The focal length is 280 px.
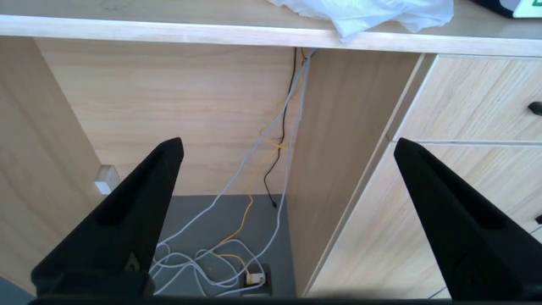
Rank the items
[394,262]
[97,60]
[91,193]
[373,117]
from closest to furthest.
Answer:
[373,117] < [394,262] < [97,60] < [91,193]

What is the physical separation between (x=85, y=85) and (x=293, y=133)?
718 millimetres

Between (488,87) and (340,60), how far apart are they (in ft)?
1.036

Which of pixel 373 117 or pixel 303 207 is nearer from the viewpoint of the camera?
pixel 373 117

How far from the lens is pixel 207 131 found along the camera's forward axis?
106.1 centimetres

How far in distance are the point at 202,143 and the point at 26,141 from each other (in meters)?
0.526

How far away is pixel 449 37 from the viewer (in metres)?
0.308

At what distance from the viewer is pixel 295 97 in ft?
3.102

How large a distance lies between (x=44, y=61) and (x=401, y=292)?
1307mm

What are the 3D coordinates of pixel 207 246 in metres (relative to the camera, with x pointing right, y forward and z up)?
(-0.272, 1.190, -0.367)

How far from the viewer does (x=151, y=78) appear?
2.926ft

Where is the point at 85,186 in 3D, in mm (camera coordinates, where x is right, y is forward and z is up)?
(-693, 1033, -97)

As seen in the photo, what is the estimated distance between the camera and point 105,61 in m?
0.846

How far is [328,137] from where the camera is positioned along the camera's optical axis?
0.709 m

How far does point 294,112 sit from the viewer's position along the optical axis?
0.990 m

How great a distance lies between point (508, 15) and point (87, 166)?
4.009 ft

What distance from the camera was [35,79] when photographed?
2.613 ft

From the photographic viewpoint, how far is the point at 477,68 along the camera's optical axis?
1.115 feet

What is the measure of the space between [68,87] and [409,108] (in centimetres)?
100.5

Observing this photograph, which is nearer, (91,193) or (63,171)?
(63,171)

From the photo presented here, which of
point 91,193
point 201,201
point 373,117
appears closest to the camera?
point 373,117

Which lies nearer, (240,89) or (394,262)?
(394,262)

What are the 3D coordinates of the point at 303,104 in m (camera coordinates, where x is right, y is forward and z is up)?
(0.106, 0.949, 0.188)
